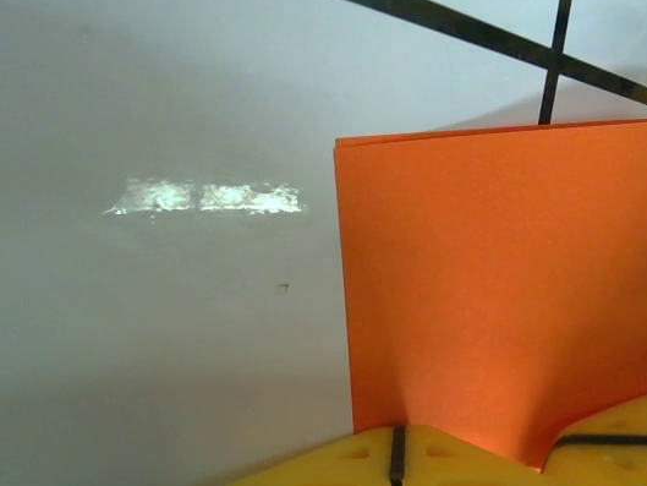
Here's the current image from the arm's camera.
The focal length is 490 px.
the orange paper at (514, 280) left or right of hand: Right
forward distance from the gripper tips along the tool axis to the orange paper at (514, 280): 0.017 meters
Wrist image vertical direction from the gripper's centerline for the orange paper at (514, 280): Up
